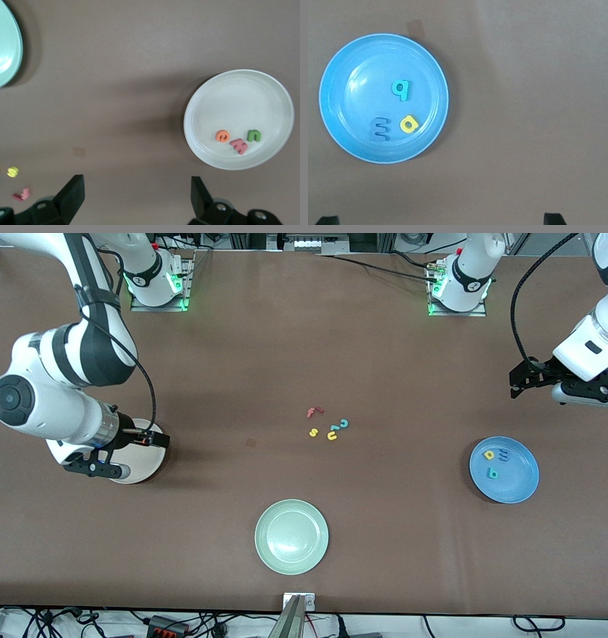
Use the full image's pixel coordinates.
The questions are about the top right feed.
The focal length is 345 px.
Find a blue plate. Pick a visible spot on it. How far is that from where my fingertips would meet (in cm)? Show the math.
Where the fingertips would meet: at (443, 221), depth: about 16.4 cm
Blue plate: at (352, 96), depth: about 54.1 cm
Ahead = object depth - fingertip depth = 54.1 - 16.4 = 37.7 cm
Right of the fingertips: about -16.6 cm
Down from the fingertips: about -5.4 cm
Straight-line distance = sqrt(ahead^2 + right^2 + down^2) = sqrt(37.7^2 + (-16.6)^2 + (-5.4)^2) = 41.5 cm
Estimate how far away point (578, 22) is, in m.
0.53
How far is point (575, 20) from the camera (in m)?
0.53
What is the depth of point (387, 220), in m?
0.56
